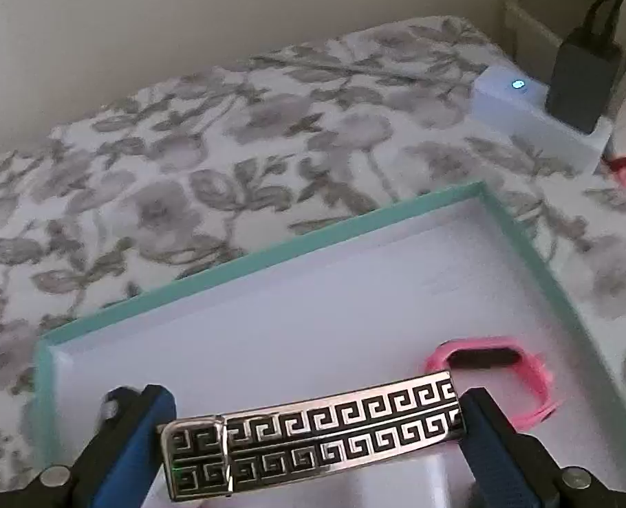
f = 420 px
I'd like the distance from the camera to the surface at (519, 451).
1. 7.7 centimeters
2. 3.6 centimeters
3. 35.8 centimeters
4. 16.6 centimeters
1.
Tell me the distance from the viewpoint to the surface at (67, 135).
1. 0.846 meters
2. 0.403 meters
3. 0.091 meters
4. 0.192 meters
2.
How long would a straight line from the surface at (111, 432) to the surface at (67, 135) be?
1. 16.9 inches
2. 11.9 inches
1.
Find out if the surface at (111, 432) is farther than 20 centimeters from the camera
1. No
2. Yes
1.
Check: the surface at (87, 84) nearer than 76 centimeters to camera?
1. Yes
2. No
1.
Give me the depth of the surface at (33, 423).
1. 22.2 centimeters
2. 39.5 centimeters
1.
